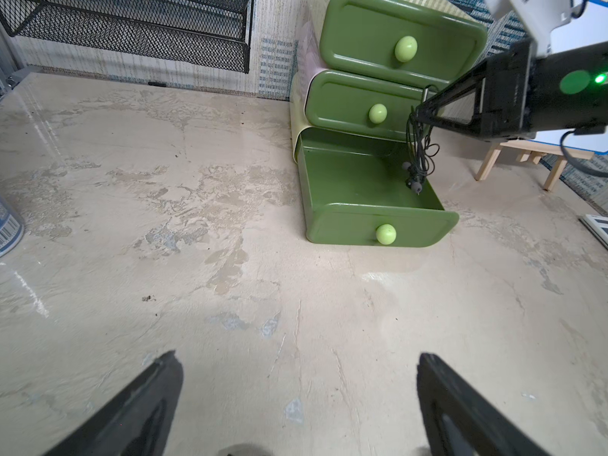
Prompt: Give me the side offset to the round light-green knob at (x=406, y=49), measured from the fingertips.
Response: 12 cm right, approximately.

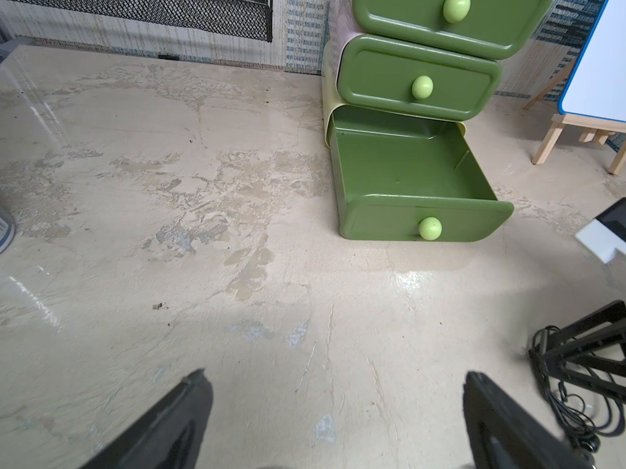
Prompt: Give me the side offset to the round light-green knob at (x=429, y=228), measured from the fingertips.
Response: 10 cm right, approximately.

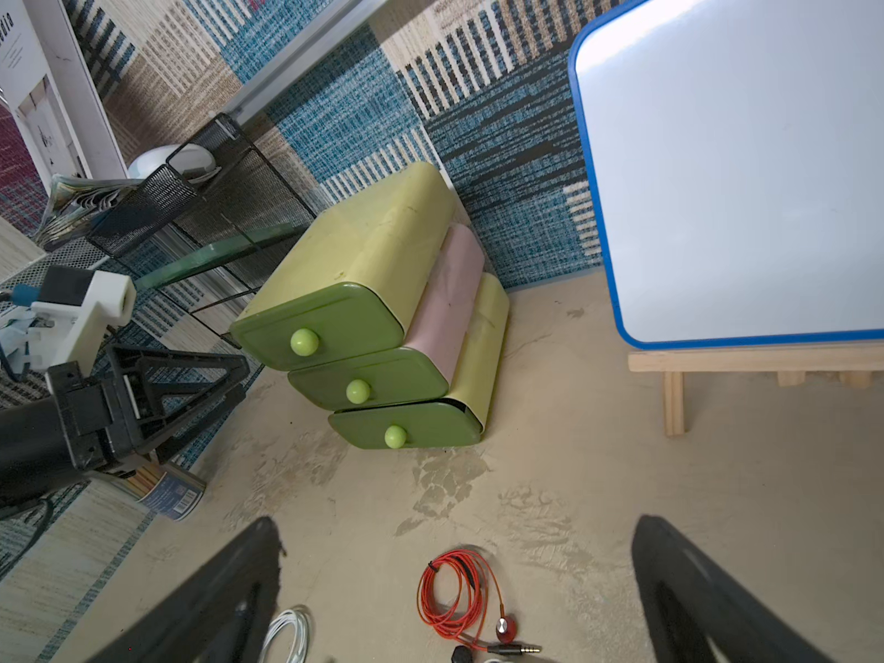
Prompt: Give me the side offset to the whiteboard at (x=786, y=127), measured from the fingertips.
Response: 18 cm right, approximately.

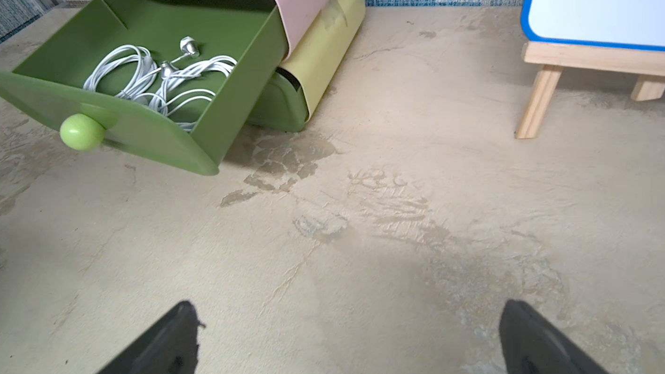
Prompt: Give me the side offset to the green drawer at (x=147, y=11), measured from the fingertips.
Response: 22 cm left, approximately.

